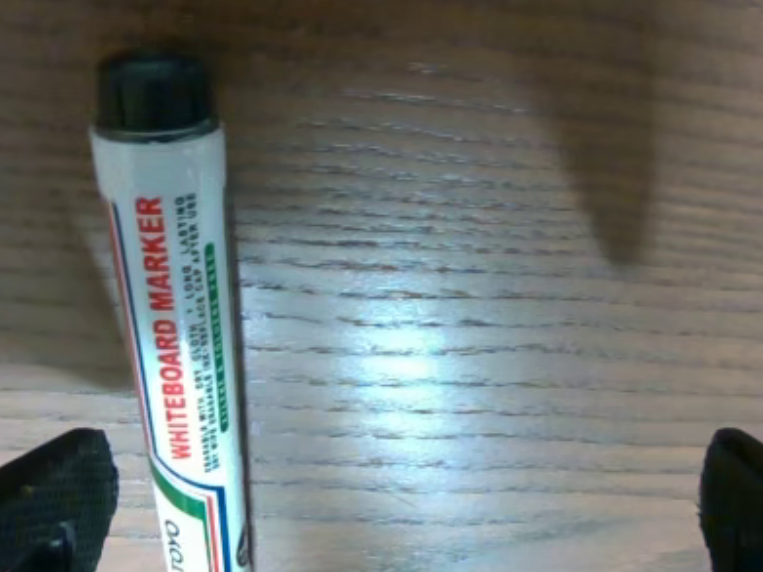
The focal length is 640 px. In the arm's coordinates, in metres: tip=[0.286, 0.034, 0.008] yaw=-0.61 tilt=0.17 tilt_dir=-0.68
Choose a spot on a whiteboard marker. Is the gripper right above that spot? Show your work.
Whiteboard marker: at (159, 137)
Where the gripper would land: (370, 376)
Gap right in the image ≈ -0.026 m
Gap up in the image ≈ 0.050 m
Image right, in the arm's axes = (cos(yaw), sin(yaw)) = (cos(-0.61), sin(-0.61)) = (0.820, -0.573)
Image up, in the arm's axes = (-sin(yaw), cos(yaw)) = (0.573, 0.820)
Move = gap right · image right + gap up · image up = -0.026 · (0.820, -0.573) + 0.050 · (0.573, 0.820) = (0.007, 0.056) m
Target = tip + move = (0.286, 0.034) + (0.007, 0.056) = (0.293, 0.090) m
Length of the move = √(0.007² + 0.056²) = 0.056 m
Lined up (within 0.02 m)? 0.056 ≥ 0.02, so no
